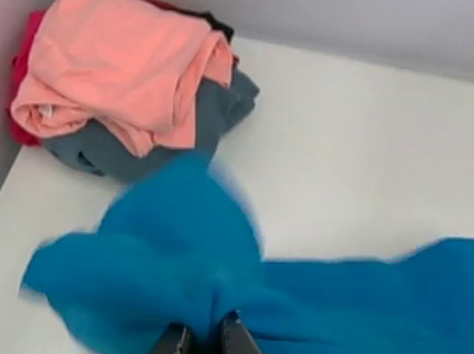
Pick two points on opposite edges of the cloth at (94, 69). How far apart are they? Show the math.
Actual size ≈ 16.1 cm
Edges: (33, 48), (193, 103)
Size in the image = √((193 − 33)² + (103 − 48)²) = 169 px
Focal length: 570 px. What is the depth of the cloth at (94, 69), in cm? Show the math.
Depth = focal length × actual size / size in the image = 570 × 16.1 / 169 = 54.3 cm
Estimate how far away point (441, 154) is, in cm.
66.7
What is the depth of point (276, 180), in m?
0.65
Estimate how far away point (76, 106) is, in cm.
54.3
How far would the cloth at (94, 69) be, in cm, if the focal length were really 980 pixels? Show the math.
Depth = focal length × actual size / size in the image = 980 × 16.1 / 169 = 93.4 cm
